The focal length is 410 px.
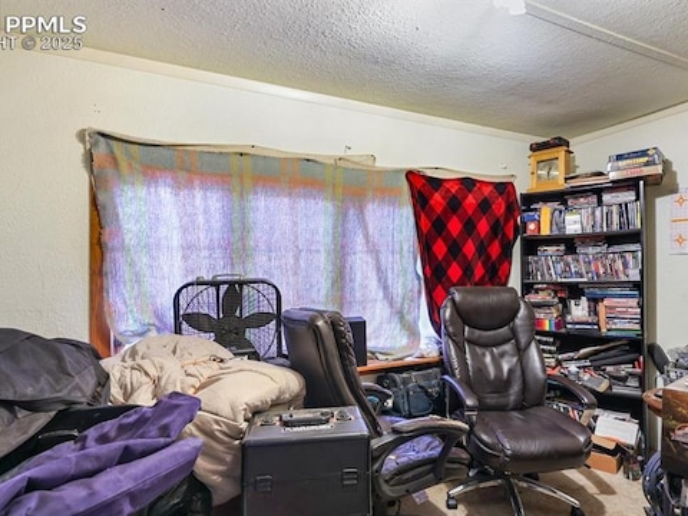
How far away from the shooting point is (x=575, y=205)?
2.80 meters

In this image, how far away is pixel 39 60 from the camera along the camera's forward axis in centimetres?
200

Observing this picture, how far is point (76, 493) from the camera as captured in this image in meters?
0.84

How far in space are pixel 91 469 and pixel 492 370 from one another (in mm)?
1979

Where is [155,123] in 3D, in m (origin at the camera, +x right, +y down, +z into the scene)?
(-0.99, -0.71, 2.22)

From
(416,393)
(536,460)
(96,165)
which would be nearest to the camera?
(536,460)

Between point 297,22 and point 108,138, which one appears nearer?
point 297,22

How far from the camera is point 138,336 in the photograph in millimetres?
2140

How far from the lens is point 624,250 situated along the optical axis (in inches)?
101

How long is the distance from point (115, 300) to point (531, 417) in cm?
219

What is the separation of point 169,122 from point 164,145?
142 mm

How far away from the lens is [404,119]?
281cm

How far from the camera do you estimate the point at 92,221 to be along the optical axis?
210cm

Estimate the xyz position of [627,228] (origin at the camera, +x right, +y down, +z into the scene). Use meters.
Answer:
(1.81, -0.19, 2.52)

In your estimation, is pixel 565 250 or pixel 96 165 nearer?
pixel 96 165

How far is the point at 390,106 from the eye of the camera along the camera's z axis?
2723 millimetres

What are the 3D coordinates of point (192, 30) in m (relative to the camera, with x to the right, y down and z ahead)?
(-0.67, -1.02, 1.88)

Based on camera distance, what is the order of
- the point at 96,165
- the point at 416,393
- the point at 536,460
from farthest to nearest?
the point at 416,393
the point at 96,165
the point at 536,460

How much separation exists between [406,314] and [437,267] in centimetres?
40

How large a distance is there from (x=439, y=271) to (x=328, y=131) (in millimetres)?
1208

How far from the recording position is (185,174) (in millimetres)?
2257

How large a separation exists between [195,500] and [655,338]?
9.35ft
